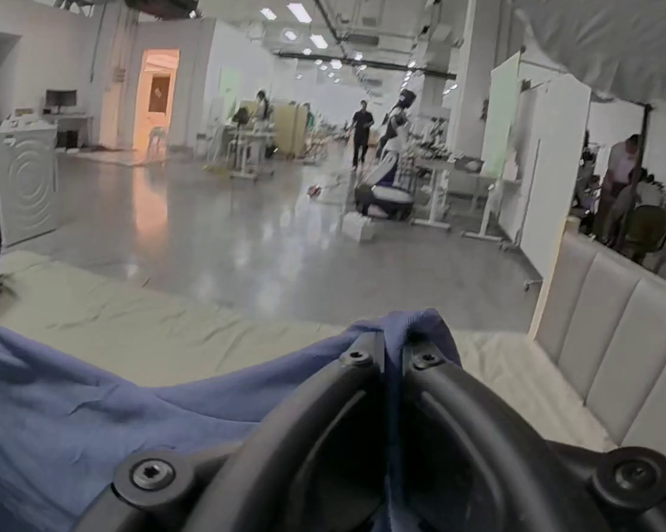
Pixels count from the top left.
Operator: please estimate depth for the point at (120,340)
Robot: 78.8 centimetres
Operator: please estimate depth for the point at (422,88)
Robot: 593.9 centimetres
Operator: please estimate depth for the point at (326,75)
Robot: 637.7 centimetres
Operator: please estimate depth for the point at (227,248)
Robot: 274.3 centimetres
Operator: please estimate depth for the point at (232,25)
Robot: 595.0 centimetres
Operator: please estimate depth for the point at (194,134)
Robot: 635.1 centimetres
